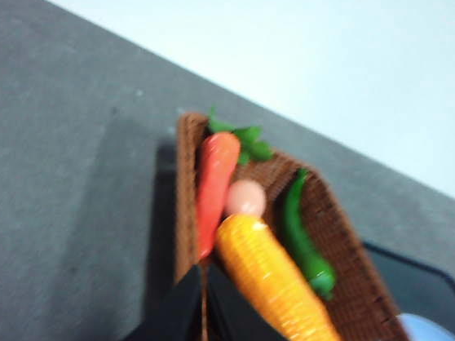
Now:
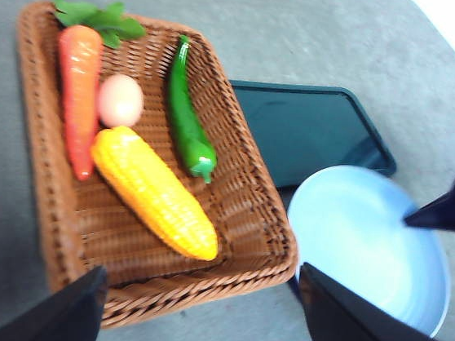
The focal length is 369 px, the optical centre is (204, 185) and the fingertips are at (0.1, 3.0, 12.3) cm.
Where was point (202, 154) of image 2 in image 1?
[320, 270]
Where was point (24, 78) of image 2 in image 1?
[179, 153]
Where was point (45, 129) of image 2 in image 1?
[191, 192]
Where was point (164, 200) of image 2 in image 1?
[289, 293]
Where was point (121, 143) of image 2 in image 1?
[252, 227]
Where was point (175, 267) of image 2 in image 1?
out of view
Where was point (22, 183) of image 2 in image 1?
[142, 248]
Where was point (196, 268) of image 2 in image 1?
out of view
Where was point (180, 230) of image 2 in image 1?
[305, 332]
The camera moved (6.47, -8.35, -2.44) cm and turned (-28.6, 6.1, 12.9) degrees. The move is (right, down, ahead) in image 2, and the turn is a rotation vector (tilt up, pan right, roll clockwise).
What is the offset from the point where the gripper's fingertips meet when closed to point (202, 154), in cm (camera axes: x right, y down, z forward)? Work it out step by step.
Match in image 1: (320, 270)
Lens distortion: small
Corrected for the turn = (320, 270) rotated by (28.6, -6.1, -12.9) degrees = (275, 59)
Shift in y = 59 - 154 = -95 px
Pixels from centre = 59 - 185 = -126 px
Depth = (focal length · move down - pixels from centre · move ahead) / shift = (369 · (-8.35) - (-126) · (-2.44)) / (-95) = (-3081.15 - 307.44) / (-95) = -3388.59 / (-95) = 35.7 cm
Right of the camera = (x - centre x) · depth / focal length = (202 - 204) · 35.7 / 369 = -0.2 cm
Down from the camera = (y - centre y) · depth / focal length = (154 - 185) · 35.7 / 369 = -3.0 cm
From the fingertips = (right, down, depth) - fingertips = (-0.2, -3.0, 35.7) - (0.1, 3.0, 12.3) = (-0.3, -6.0, 23.4) cm
Would the fingertips close on that exact spot? no
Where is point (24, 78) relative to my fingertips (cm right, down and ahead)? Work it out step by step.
Match in image 1: (179, 153)
Lens distortion: small
Corrected for the turn = (179, 153) rotated by (28.6, -6.1, -12.9) degrees = (98, -47)
Shift in y = -47 - 78 = -125 px
Pixels from centre = -47 - 185 = -232 px
Depth = (focal length · move down - pixels from centre · move ahead) / shift = (369 · (-8.35) - (-232) · (-2.44)) / (-125) = (-3081.15 - 566.08) / (-125) = -3647.23 / (-125) = 29.2 cm
Right of the camera ≈ -14.1 cm
Down from the camera ≈ -8.4 cm
From the fingertips = (right, down, depth) - fingertips = (-14.1, -8.4, 29.2) - (0.1, 3.0, 12.3) = (-14.2, -11.4, 16.9) cm
Would the fingertips close on that exact spot? no
